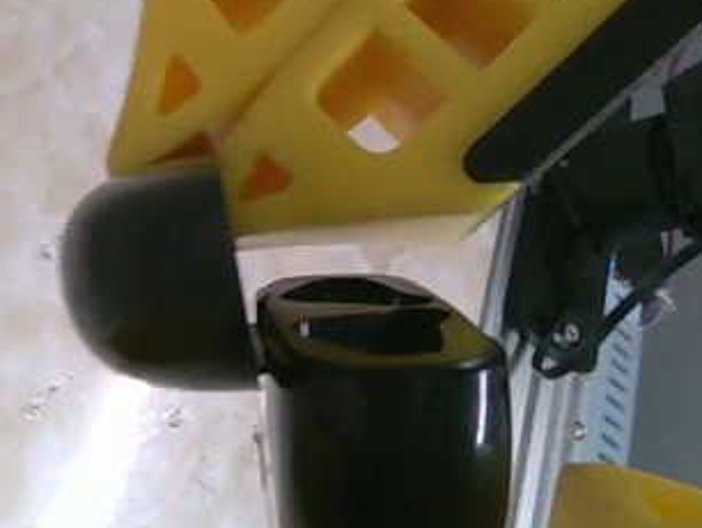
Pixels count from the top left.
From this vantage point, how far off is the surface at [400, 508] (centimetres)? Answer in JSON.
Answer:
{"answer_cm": 7.7}
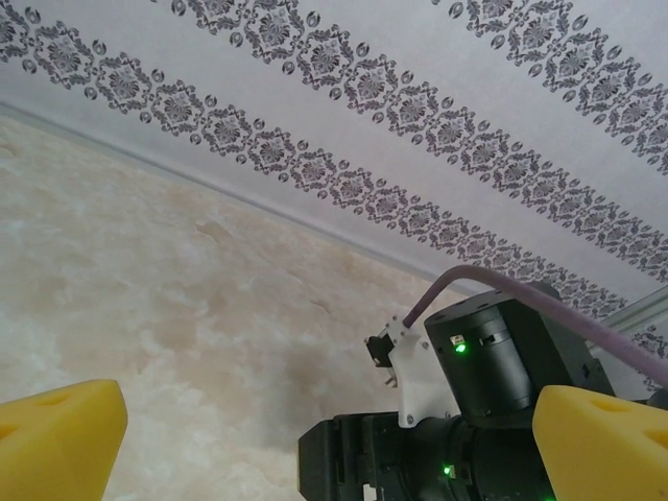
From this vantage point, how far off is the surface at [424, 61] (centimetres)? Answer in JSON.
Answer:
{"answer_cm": 44.4}
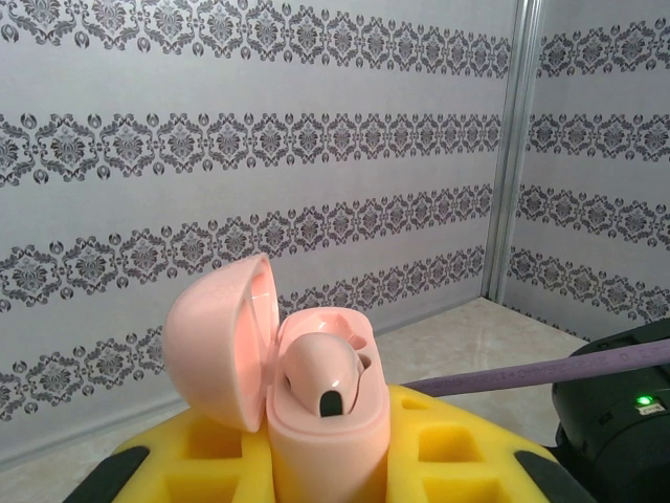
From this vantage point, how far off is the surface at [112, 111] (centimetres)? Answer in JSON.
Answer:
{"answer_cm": 45.2}
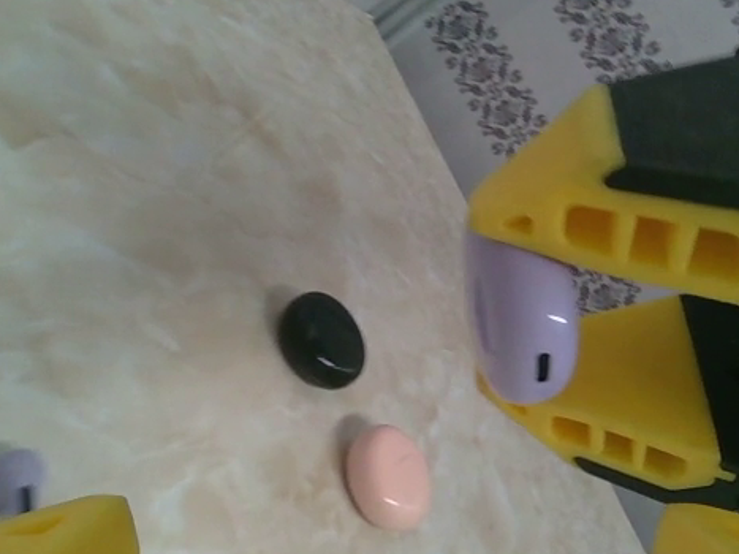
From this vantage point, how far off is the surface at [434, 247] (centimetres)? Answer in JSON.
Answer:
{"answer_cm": 52.0}
